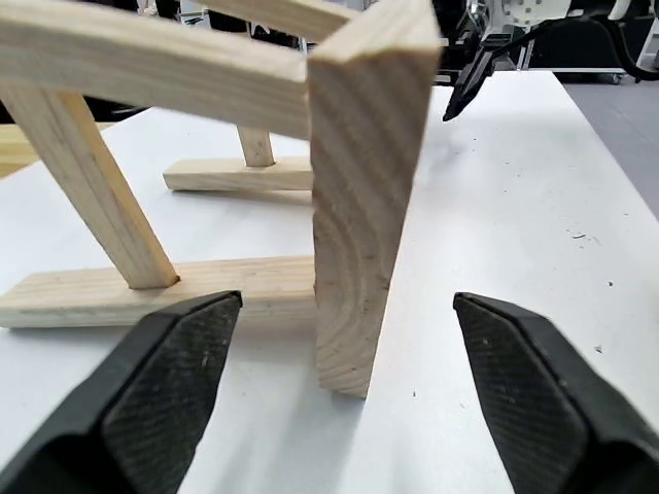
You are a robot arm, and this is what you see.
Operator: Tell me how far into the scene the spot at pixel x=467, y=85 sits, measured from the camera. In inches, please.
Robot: 12.6 inches.
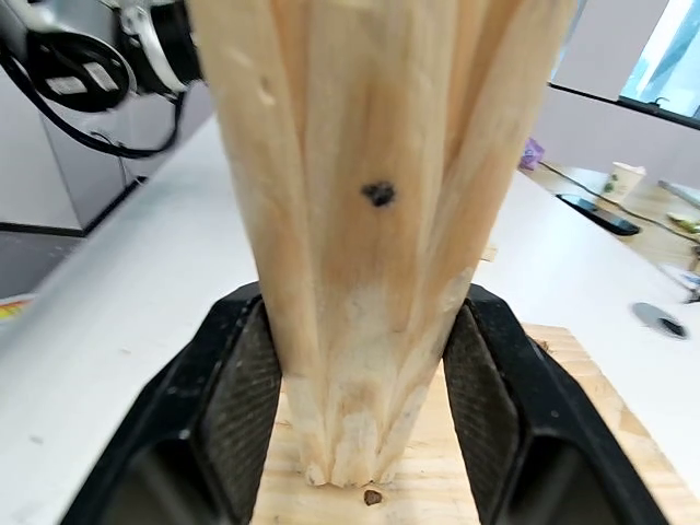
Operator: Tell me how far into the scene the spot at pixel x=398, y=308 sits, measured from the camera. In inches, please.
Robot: 2.7 inches.
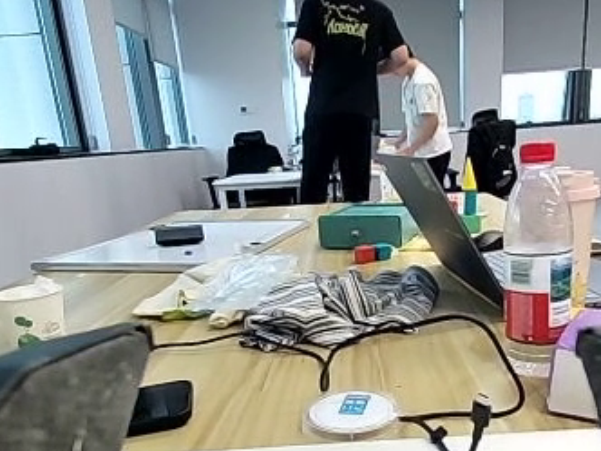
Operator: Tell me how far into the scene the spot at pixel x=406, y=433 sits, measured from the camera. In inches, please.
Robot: 16.1 inches.
